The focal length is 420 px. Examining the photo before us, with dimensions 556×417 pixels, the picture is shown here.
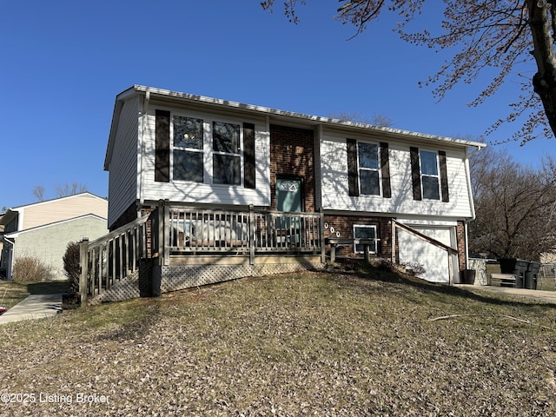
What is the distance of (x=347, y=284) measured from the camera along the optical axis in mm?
8586

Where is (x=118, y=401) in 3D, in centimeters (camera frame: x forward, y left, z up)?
(383, 147, -178)

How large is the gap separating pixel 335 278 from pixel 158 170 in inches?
208

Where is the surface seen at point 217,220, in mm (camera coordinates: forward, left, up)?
(9680, 1404, -273)

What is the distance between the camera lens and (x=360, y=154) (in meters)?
14.1

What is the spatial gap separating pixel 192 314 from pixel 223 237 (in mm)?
2991

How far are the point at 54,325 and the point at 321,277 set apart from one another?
514 cm

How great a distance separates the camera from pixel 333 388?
4285 mm

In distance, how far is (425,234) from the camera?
49.7ft

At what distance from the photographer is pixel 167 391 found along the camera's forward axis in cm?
405

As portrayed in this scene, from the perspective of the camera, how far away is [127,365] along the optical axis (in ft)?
15.3

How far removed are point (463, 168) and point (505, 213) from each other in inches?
512

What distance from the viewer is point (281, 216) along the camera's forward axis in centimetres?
979

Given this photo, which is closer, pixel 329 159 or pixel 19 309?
pixel 19 309

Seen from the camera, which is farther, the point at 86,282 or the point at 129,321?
the point at 86,282

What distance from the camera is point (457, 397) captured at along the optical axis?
4281 mm

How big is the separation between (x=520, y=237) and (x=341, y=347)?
24.7m

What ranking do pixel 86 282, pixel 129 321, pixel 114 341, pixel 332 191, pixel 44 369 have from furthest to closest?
pixel 332 191 > pixel 86 282 > pixel 129 321 > pixel 114 341 > pixel 44 369

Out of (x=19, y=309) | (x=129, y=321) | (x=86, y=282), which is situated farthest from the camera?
(x=19, y=309)

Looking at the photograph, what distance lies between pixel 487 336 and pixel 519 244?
74.5 ft

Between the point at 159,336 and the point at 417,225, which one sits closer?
the point at 159,336

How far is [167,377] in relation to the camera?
4.37 m

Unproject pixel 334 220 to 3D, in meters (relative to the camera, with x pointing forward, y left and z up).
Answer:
(13.32, -1.82, -0.38)
